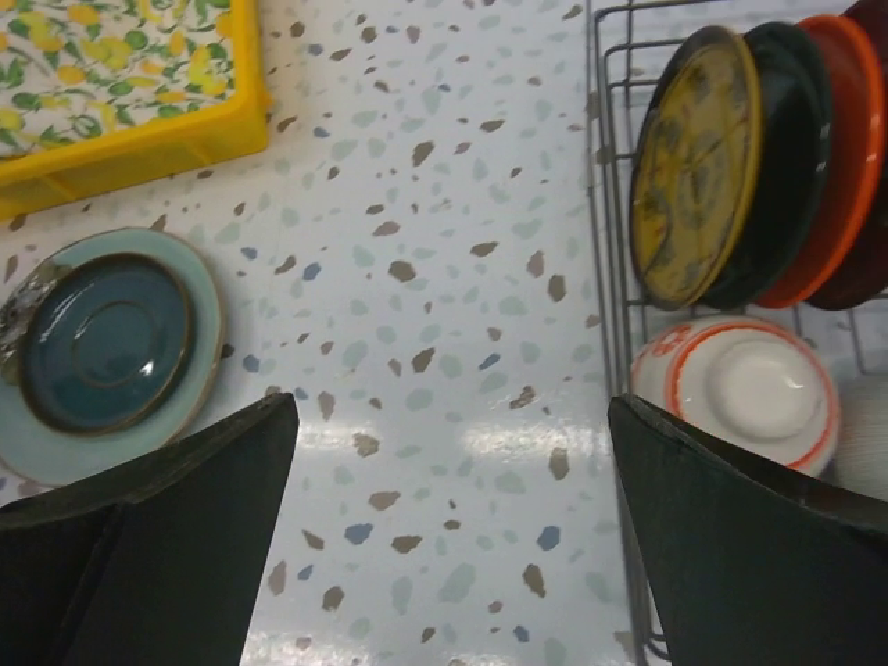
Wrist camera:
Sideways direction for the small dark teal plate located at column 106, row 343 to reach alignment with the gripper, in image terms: right.
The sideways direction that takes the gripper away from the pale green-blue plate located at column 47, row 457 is right.
